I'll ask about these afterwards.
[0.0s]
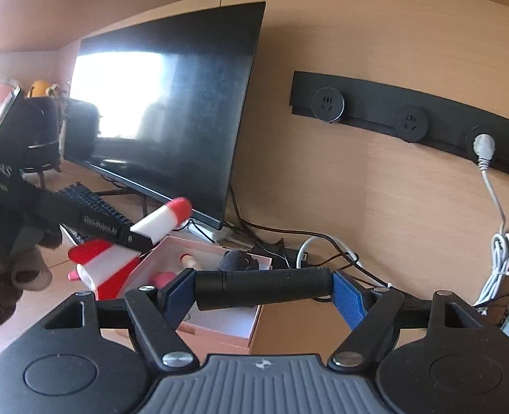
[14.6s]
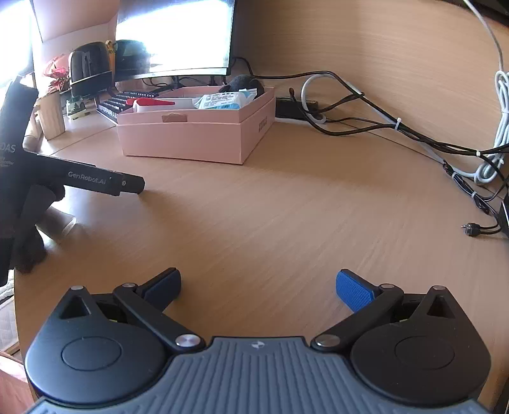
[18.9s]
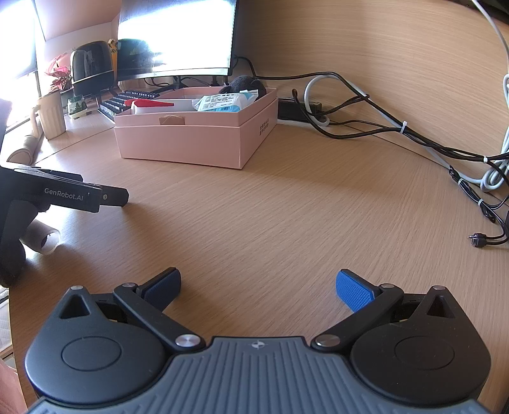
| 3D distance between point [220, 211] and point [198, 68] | 41.0 centimetres. |
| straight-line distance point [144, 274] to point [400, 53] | 46.4 centimetres. |
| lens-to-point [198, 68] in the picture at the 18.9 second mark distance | 44.4 centimetres. |
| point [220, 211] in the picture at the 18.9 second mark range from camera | 21.5 centimetres. |
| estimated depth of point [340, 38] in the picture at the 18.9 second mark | 33.4 centimetres. |
